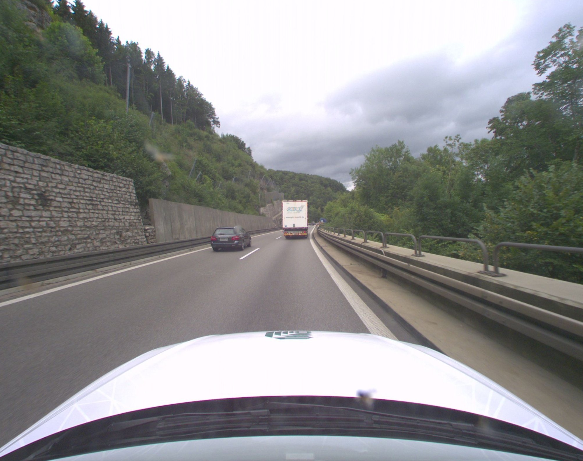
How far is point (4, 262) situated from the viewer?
284 inches

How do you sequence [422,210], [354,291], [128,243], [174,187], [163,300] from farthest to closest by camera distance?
1. [174,187]
2. [422,210]
3. [128,243]
4. [354,291]
5. [163,300]

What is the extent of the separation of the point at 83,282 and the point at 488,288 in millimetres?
9422

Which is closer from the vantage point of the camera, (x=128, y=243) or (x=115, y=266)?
(x=115, y=266)

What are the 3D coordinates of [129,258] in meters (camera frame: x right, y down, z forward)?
(-7.01, 1.17, 12.04)

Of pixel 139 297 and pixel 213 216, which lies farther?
pixel 213 216

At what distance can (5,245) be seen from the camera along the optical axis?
7348 mm

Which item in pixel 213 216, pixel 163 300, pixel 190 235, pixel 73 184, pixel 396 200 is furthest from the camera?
pixel 396 200

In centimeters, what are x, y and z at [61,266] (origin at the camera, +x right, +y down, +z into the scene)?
(-699, 107, 844)

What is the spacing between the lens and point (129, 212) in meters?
13.2

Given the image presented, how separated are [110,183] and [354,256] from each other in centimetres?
1089

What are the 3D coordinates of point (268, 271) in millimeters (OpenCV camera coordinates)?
(-788, 1317, 9336)

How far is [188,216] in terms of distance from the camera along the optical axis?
2019 centimetres

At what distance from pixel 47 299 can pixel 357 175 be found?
202 feet

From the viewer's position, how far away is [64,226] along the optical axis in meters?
9.30

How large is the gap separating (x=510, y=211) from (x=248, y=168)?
2604 inches

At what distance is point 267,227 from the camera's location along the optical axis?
56.1 m

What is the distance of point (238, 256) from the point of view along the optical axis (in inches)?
554

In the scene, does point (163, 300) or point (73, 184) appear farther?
point (73, 184)

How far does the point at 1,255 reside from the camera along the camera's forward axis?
23.6 ft

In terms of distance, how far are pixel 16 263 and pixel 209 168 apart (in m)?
43.6

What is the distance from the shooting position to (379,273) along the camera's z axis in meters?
7.56

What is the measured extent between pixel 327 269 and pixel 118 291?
6.14m
